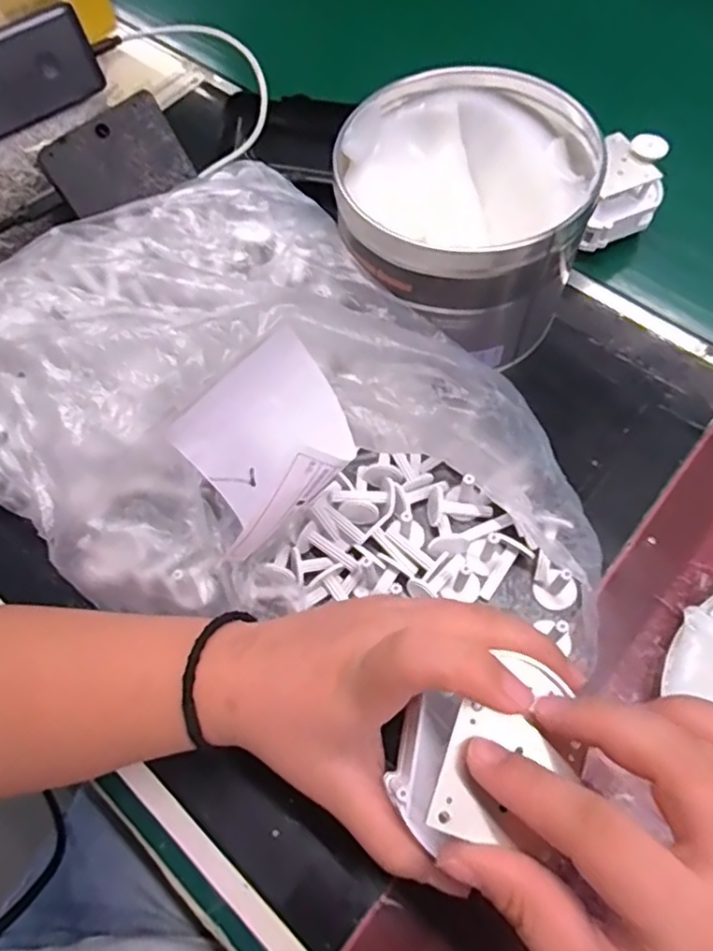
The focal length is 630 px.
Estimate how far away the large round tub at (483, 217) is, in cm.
34.5
